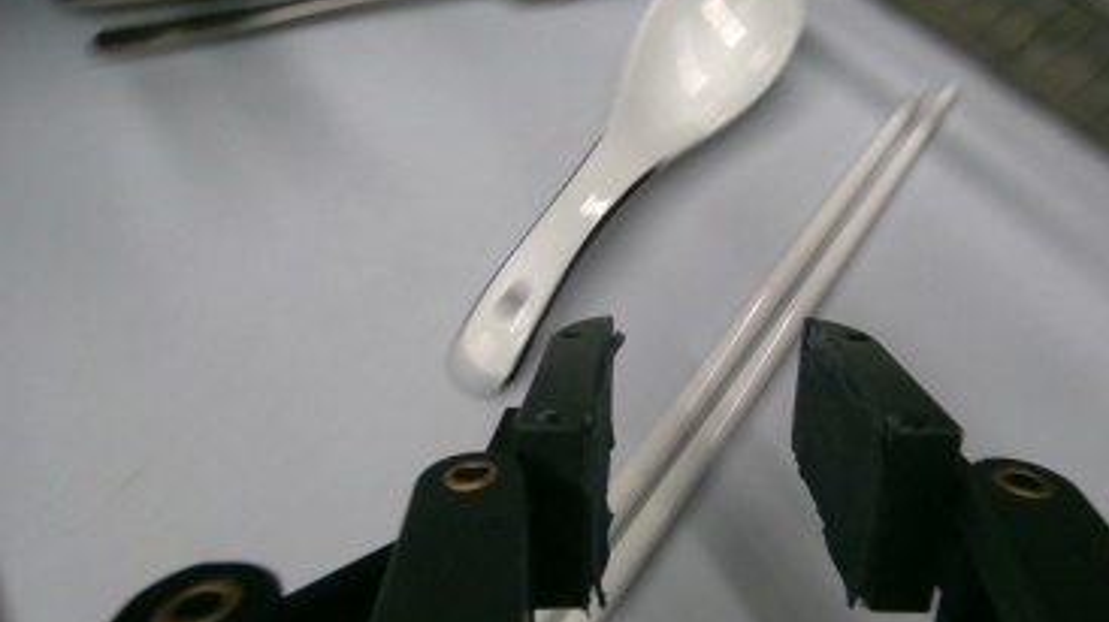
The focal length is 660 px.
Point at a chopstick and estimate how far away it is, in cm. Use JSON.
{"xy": [651, 490], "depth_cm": 13.8}
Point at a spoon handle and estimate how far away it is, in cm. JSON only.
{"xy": [515, 303], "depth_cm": 14.7}
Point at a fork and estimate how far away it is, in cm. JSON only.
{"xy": [152, 37], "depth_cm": 21.1}
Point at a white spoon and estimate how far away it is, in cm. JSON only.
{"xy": [717, 34], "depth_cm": 17.5}
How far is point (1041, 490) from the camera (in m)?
0.061
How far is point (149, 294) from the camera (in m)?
0.169
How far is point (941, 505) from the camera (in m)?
0.066
